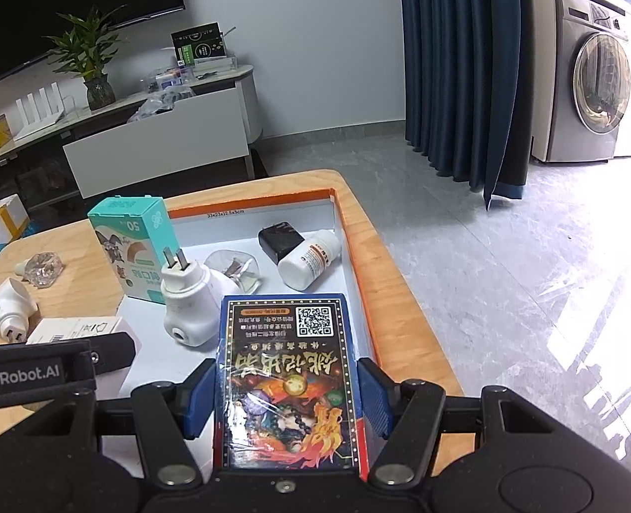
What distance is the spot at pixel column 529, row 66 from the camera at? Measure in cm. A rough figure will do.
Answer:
~87 cm
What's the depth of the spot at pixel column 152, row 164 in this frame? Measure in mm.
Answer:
~1119 mm
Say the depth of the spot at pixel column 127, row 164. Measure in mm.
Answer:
~1091 mm
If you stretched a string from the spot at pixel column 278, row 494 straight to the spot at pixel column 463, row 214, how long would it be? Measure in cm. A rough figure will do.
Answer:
~121 cm
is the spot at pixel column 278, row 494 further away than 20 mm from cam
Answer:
yep
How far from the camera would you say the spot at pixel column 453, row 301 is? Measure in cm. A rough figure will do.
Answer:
~84 cm
